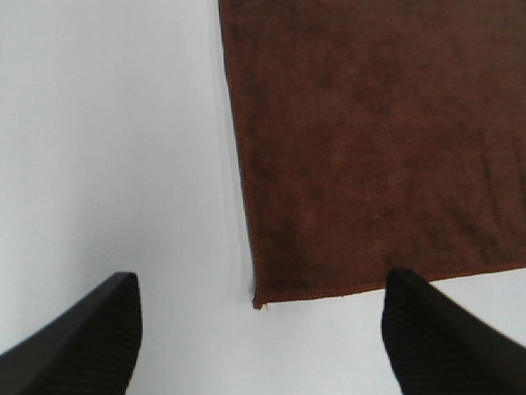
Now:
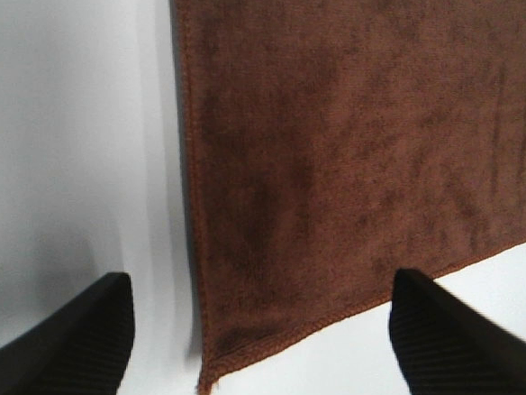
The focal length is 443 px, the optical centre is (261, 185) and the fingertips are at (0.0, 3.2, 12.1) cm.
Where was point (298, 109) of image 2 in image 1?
[308, 156]
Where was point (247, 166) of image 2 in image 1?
[278, 186]
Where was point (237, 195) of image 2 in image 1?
[273, 201]
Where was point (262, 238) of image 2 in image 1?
[292, 227]
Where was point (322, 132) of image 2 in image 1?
[327, 168]
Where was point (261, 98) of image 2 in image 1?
[284, 151]
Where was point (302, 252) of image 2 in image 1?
[322, 240]
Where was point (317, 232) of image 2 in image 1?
[331, 228]
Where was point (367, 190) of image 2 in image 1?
[368, 205]
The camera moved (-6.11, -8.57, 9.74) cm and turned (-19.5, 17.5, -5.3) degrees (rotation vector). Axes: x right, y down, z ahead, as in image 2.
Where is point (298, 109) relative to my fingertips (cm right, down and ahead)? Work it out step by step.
Same point in image 1: (308, 156)
Lens distortion: small
Corrected for the turn = (308, 156) rotated by (19.5, -17.5, 5.3) degrees = (179, -10)
Shift in x = 179 − 298 = -119 px
Pixels from centre = 179 − 261 = -82 px
Depth = (focal length × move right − pixels from centre × move ahead) ÷ shift = (443 × (-6.11) − (-82) × 9.74) ÷ (-119) = (-2706.73 − (-798.68)) ÷ (-119) = -1908.05 ÷ (-119) = 16.0 cm
Right of the camera = (x − centre x) × depth ÷ focal length = (298 − 261) × 16.0 ÷ 443 = 1.3 cm
Down from the camera = (y − centre y) × depth ÷ focal length = (109 − 185) × 16.0 ÷ 443 = -2.7 cm
Offset = (right, down, depth) − fingertips = (1.3, -2.7, 16.0) − (0.0, 3.2, 12.1) = (1.3, -5.9, 3.9) cm
Between the fingers? no
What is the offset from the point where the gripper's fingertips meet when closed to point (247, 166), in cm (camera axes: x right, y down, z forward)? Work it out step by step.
Same point in image 1: (278, 186)
Lens distortion: small
Corrected for the turn = (278, 186) rotated by (19.5, -17.5, 5.3) degrees = (143, 20)
Shift in y = 20 − 166 = -146 px
Pixels from centre = 20 − 185 = -165 px
Depth = (focal length × move down − pixels from centre × move ahead) ÷ shift = (443 × (-8.57) − (-165) × 9.74) ÷ (-146) = (-3796.51 − (-1607.1)) ÷ (-146) = -2189.41 ÷ (-146) = 15.0 cm
Right of the camera = (x − centre x) × depth ÷ focal length = (247 − 261) × 15.0 ÷ 443 = -0.5 cm
Down from the camera = (y − centre y) × depth ÷ focal length = (166 − 185) × 15.0 ÷ 443 = -0.6 cm
Offset = (right, down, depth) − fingertips = (-0.5, -0.6, 15.0) − (0.0, 3.2, 12.1) = (-0.5, -3.8, 2.9) cm
Between the fingers? no
